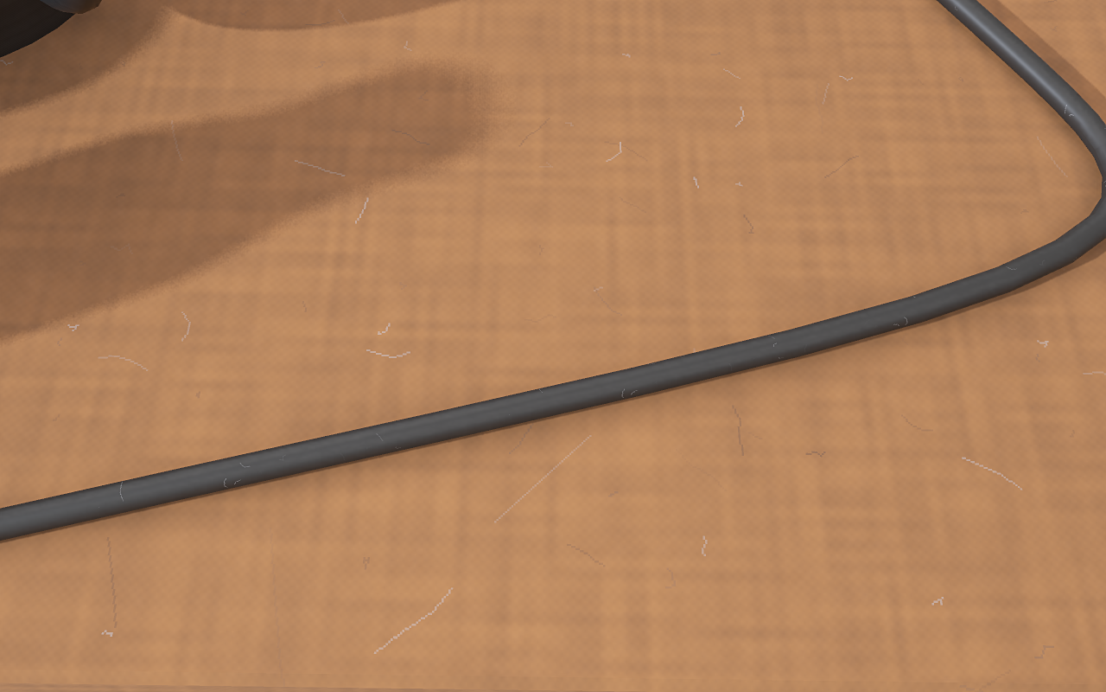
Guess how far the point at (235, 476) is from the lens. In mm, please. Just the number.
214
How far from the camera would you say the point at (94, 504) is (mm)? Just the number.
210
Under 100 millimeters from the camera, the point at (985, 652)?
No.
